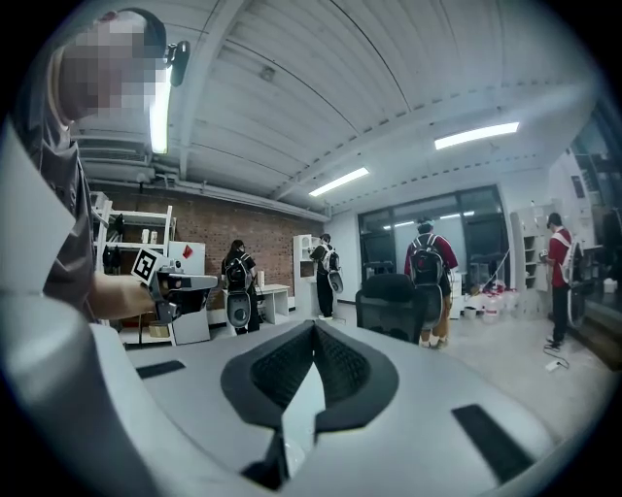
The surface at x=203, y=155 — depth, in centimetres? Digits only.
179.4
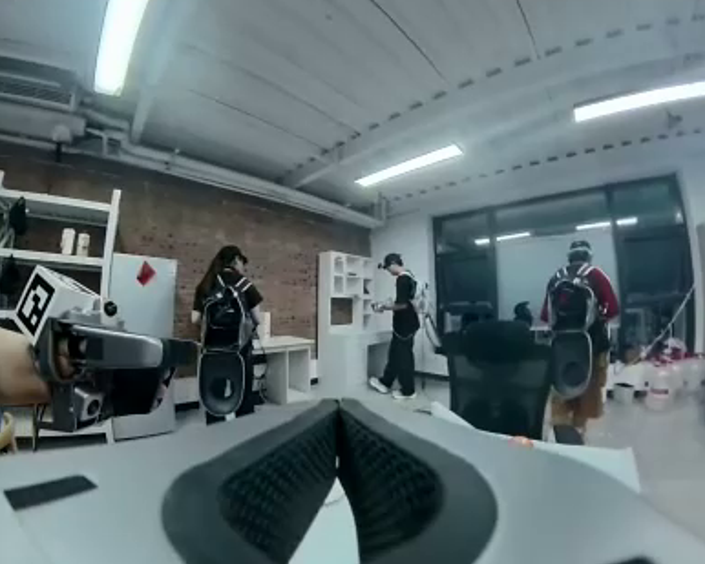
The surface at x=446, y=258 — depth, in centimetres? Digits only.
438.5
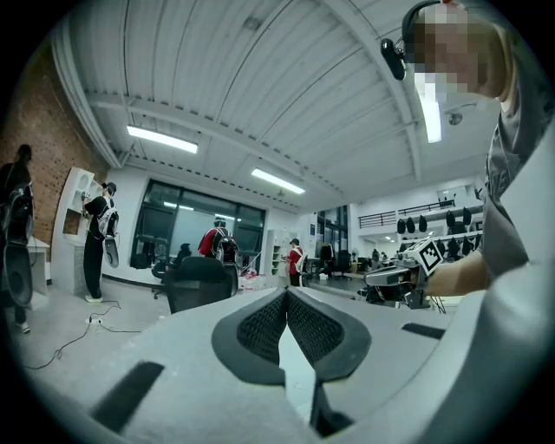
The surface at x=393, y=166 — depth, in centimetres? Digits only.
206.0
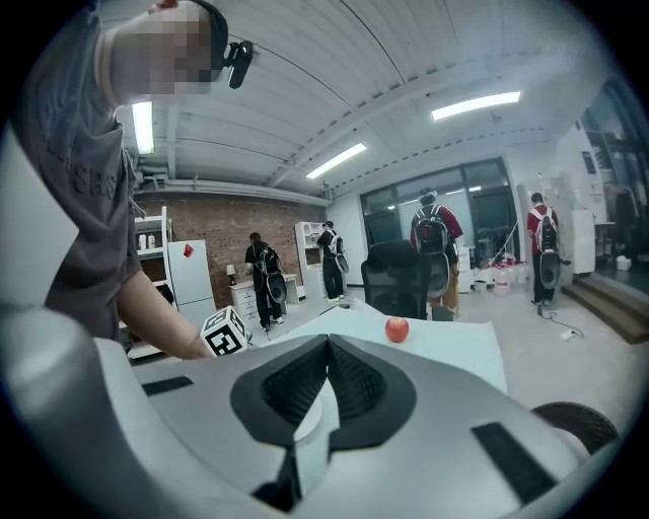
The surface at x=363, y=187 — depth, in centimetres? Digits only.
375.1
